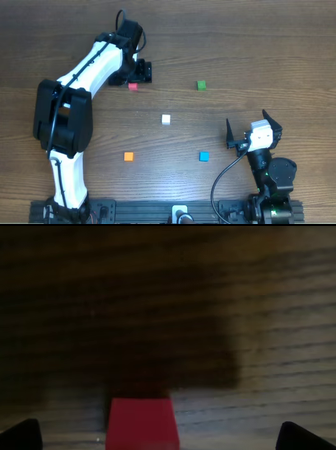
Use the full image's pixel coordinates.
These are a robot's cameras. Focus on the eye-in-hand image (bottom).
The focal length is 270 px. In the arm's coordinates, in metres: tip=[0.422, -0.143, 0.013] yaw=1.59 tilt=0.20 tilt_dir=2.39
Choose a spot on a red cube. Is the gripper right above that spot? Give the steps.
Red cube: at (142, 441)
Spot straight below the gripper: (156, 437)
Gap right in the image ≈ -0.005 m
Gap up in the image ≈ 0.003 m
Image right, in the arm's axes = (cos(yaw), sin(yaw)) = (cos(1.59), sin(1.59)) = (-0.019, 1.000)
Image up, in the arm's axes = (-sin(yaw), cos(yaw)) = (-1.000, -0.019)
Move = gap right · image right + gap up · image up = -0.005 · (-0.019, 1.000) + 0.003 · (-1.000, -0.019) = (-0.003, -0.005) m
Goal = tip + move = (0.422, -0.143) + (-0.003, -0.005) = (0.419, -0.148) m
Length of the move = √((-0.003)² + (-0.005)²) = 0.006 m
Lined up (within 0.02 m)? 0.006 < 0.02, so yes
